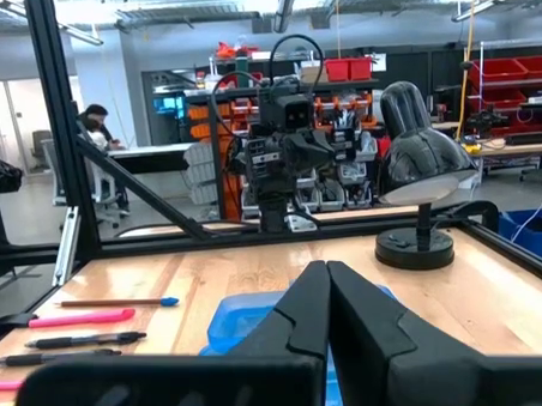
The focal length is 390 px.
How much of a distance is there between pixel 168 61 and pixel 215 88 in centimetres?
279.6

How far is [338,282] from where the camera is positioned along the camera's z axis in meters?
0.089

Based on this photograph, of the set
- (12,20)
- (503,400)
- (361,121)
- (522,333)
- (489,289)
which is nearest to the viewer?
(503,400)

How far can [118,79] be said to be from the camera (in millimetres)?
4715

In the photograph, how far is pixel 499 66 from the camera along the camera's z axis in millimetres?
3508

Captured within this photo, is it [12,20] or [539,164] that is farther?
[12,20]

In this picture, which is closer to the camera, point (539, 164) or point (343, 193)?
point (343, 193)

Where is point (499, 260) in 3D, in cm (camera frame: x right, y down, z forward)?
(35.7, 9.0, 59.0)

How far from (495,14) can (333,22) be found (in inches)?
75.11

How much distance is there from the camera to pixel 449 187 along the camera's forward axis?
1.546ft

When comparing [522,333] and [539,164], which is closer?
[522,333]

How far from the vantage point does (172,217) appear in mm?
742

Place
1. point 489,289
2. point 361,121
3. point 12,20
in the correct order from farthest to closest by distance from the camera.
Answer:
point 12,20 > point 361,121 > point 489,289

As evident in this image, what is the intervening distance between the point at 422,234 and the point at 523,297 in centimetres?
18.7

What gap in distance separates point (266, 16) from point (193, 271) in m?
4.645

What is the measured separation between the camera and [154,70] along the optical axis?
4.771 m

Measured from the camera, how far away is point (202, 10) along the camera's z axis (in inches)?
178.69

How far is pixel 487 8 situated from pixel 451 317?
17.092 ft

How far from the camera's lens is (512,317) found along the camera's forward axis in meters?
0.438

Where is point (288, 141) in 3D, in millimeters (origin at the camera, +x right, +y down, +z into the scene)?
(26, -90, 578)

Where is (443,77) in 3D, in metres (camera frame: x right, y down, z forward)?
(1.661, -1.214, 3.694)

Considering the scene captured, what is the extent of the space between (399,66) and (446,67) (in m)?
0.465

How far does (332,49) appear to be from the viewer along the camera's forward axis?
457.3cm
